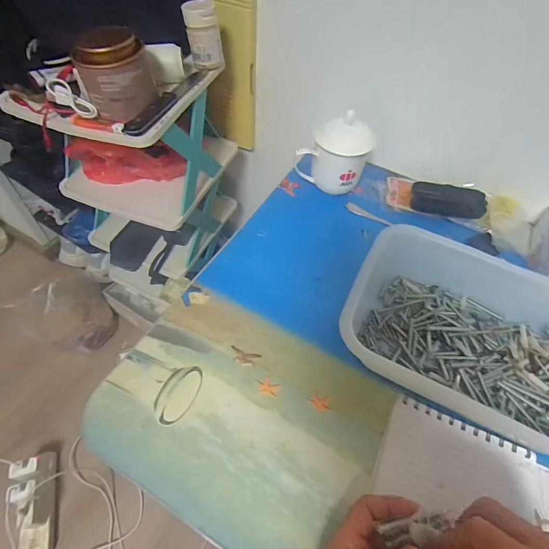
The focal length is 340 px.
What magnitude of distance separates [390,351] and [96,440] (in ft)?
1.086

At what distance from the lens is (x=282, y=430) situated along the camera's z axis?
35.7cm

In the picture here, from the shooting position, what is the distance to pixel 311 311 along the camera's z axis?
452mm

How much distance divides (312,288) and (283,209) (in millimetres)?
151

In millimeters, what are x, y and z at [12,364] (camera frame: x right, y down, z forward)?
(-626, 214, 820)

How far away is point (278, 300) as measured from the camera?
1.513 feet

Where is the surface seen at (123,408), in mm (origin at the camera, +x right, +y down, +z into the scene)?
(-156, 138, 355)

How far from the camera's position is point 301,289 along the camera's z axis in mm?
474

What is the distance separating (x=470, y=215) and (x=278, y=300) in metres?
0.334

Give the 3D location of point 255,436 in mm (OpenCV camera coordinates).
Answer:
(-19, 166, 350)

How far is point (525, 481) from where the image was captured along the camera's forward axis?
0.339 m

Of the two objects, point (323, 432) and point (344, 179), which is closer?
point (323, 432)

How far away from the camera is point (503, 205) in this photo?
1.738 feet

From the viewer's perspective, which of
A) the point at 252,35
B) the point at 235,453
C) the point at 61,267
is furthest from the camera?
the point at 61,267

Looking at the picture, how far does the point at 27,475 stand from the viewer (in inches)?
27.26

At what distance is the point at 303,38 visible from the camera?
0.610 meters

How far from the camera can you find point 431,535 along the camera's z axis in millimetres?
260

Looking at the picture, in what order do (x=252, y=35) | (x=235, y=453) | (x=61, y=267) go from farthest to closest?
(x=61, y=267) → (x=252, y=35) → (x=235, y=453)

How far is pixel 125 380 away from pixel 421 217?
1.598ft

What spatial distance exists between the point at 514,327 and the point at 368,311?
0.594 feet

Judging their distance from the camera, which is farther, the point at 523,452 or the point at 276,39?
the point at 276,39

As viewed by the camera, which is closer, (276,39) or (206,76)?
(206,76)

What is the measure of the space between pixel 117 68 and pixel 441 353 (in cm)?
52.7
